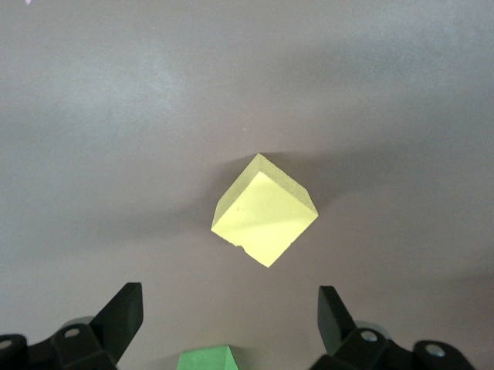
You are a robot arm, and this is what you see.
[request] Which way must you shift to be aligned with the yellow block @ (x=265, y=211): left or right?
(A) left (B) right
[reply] B
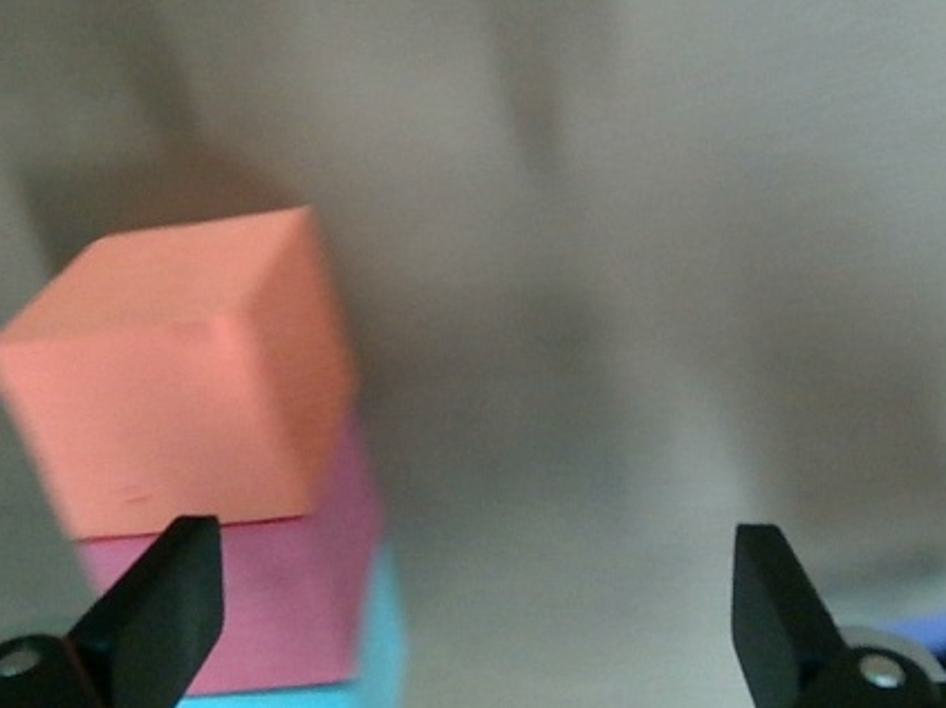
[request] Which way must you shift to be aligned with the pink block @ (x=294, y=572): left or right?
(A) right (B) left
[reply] B
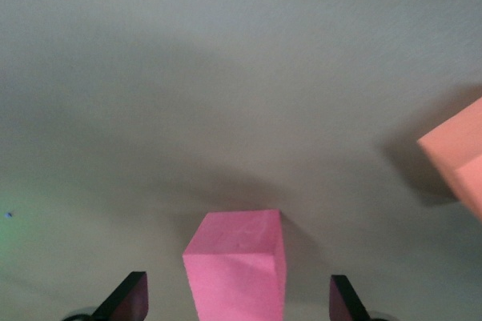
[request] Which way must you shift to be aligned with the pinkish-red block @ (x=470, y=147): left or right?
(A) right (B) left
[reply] A
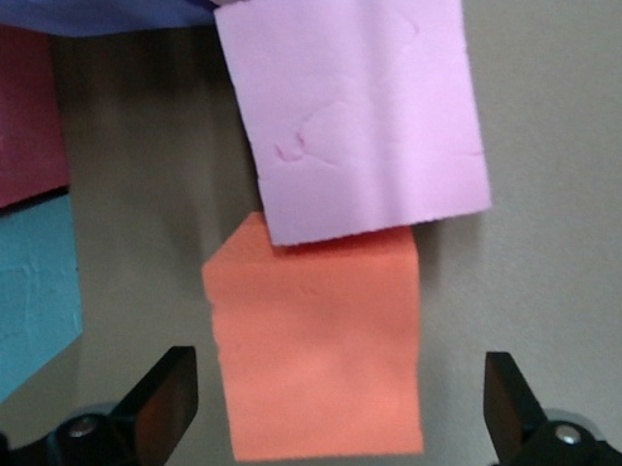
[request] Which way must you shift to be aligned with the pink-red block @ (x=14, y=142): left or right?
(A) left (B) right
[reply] A
